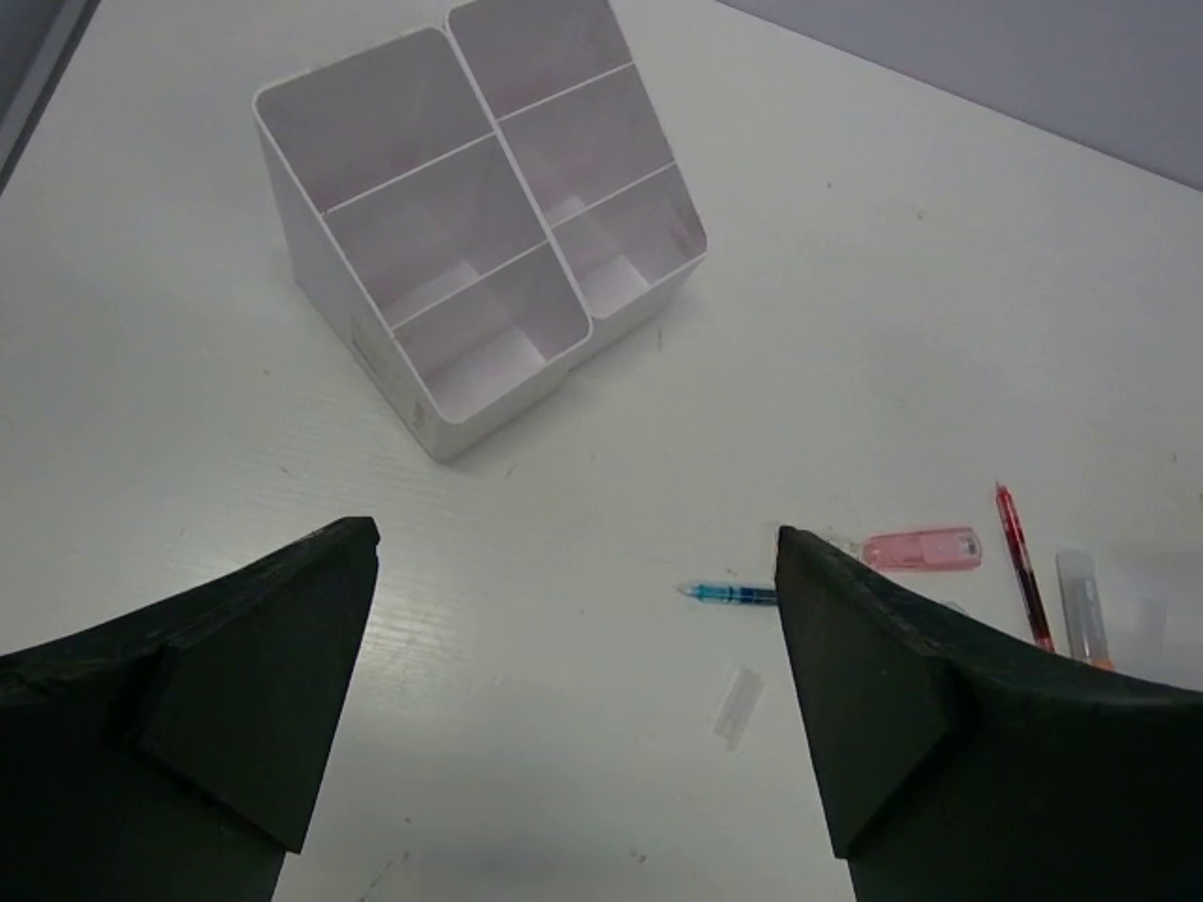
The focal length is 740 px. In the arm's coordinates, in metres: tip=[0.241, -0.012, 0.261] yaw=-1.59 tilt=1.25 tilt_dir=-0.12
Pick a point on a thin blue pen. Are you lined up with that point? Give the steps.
Thin blue pen: pixel (717, 592)
Going straight down, the gripper lands at: (443, 652)
Offset right in the image ≈ 0.151 m
Offset up in the image ≈ 0.038 m
Image right, in the arm's axes = (cos(yaw), sin(yaw)) = (cos(-1.59), sin(-1.59)) = (-0.019, -1.000)
Image up, in the arm's axes = (-sin(yaw), cos(yaw)) = (1.000, -0.019)
Move = offset right × image right + offset up × image up = 0.151 × (-0.019, -1.000) + 0.038 × (1.000, -0.019) = (0.035, -0.152) m
New position = tip + move = (0.241, -0.012) + (0.035, -0.152) = (0.276, -0.164) m
Distance to move = √(0.035² + (-0.152)²) = 0.156 m
Lined up (within 0.02 m)? 0.156 ≥ 0.02, so no
